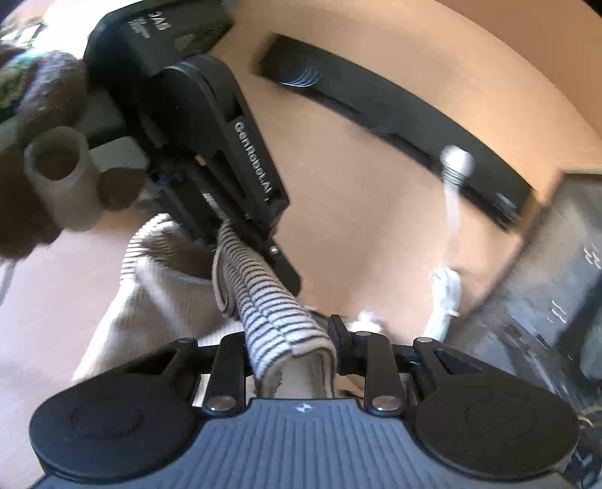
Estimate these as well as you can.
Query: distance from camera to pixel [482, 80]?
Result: about 283 mm
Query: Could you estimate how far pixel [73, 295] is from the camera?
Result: about 226 mm
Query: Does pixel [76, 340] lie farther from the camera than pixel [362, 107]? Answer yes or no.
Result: no
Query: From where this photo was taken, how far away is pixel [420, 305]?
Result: about 414 mm
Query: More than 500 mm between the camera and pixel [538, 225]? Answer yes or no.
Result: no
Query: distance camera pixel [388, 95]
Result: about 327 mm
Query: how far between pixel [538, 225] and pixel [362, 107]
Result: about 282 mm
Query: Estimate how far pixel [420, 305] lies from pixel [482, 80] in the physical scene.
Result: about 362 mm
